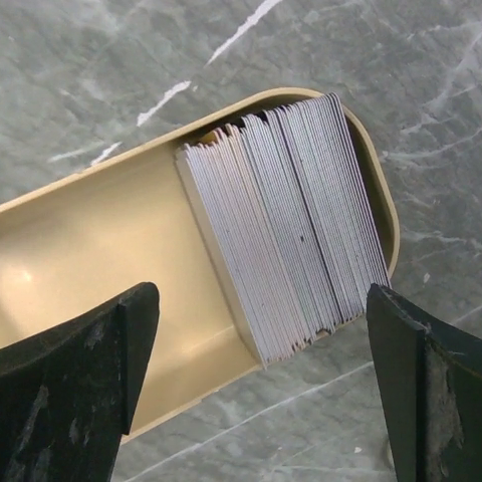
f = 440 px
Input: How far apart are the fingertips and the oval tan tray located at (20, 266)?
(A) 7.6cm (B) 4.9cm (C) 11.6cm (D) 17.7cm
Output: (C)
